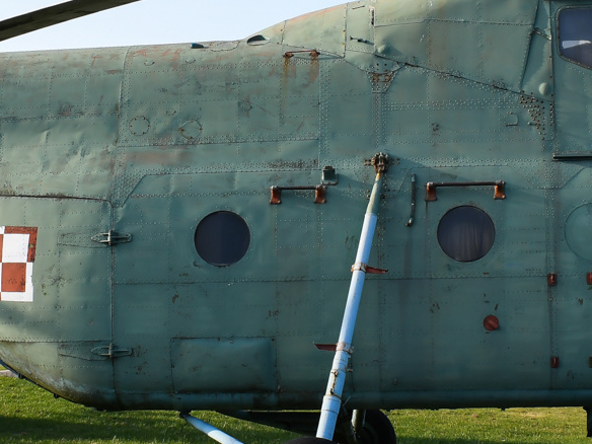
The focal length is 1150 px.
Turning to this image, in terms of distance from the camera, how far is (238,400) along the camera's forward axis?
7.90 metres

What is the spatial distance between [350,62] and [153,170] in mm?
1575

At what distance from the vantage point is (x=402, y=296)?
7.69m

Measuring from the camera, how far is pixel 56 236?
26.3ft

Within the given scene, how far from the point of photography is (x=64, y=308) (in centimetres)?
797

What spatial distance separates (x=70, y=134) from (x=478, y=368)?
3297 mm

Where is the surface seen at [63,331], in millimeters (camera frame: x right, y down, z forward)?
(-1611, 762, 7967)

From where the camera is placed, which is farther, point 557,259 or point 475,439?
point 475,439

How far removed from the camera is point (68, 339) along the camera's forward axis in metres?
7.96

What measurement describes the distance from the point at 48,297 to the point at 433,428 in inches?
364

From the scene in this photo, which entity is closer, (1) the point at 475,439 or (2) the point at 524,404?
(2) the point at 524,404

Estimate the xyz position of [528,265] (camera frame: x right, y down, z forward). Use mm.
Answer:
(1544, 286, 7617)

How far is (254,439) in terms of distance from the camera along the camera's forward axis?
15.0 m

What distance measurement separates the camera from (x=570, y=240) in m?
7.62

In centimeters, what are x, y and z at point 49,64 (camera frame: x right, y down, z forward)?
(-182, -117, 849)

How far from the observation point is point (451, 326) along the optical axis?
25.1ft

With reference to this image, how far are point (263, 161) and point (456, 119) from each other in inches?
53.6

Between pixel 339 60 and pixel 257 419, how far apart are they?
8.90 ft

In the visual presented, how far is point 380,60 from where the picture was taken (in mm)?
8044

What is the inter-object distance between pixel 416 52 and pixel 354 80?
477mm
